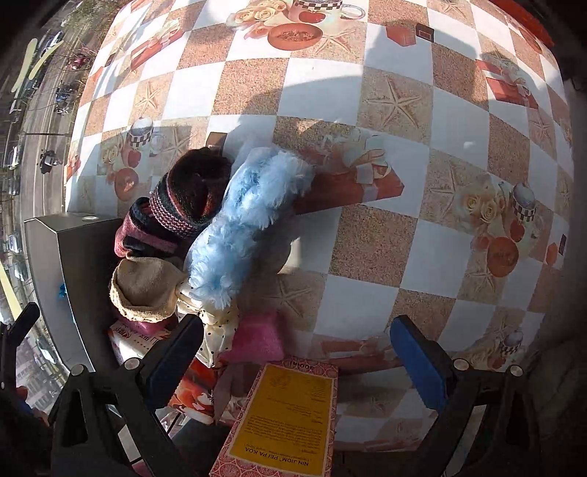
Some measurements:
Input: Find the depth of the spot at (214, 248). Give it in mm.
Output: 147 millimetres
Input: Find the depth of the spot at (185, 193). Give it in mm.
Output: 137 millimetres
Input: Find the depth of the spot at (163, 248). Give it in mm.
Output: 176 millimetres
Input: Find the depth of the spot at (266, 149). Give it in mm.
Output: 136 millimetres
Input: Find the depth of the spot at (307, 441). Give it in mm.
Output: 123 millimetres
Input: Find the depth of the spot at (438, 254). Give it in mm.
Output: 173 millimetres
Input: depth of the spot at (212, 361)
Give it in mm.
Output: 171 millimetres
